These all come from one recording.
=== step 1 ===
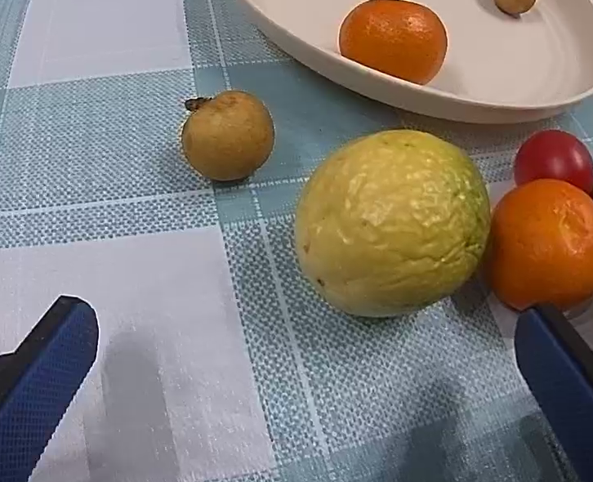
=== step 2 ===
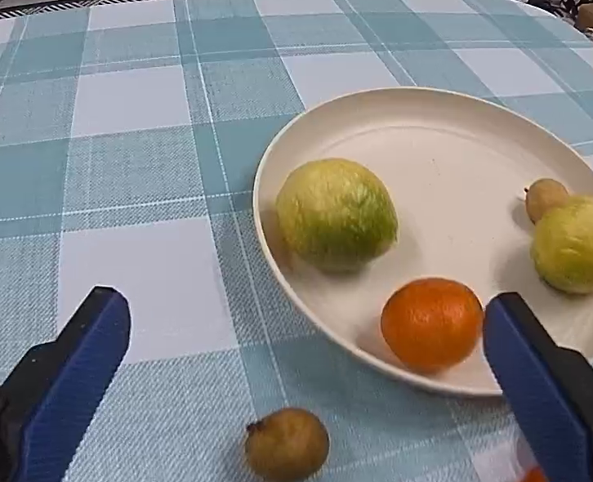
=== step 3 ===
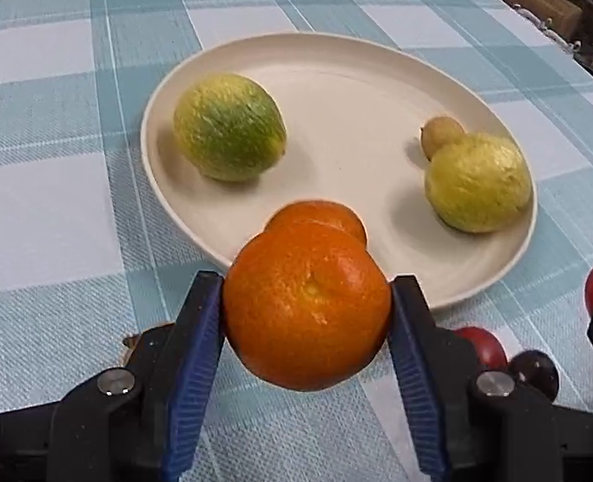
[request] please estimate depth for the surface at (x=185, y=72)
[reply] around 31.8 cm
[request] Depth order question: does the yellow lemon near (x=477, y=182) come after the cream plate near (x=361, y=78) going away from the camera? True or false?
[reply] false
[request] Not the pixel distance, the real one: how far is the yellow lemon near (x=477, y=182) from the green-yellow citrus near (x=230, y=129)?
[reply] around 13.8 cm
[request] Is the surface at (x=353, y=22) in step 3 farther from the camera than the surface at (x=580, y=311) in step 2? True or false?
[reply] true
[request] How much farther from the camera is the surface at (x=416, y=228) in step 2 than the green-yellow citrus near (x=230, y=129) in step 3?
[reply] 5.4 cm
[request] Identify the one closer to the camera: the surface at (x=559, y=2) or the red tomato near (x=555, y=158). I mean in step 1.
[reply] the red tomato near (x=555, y=158)
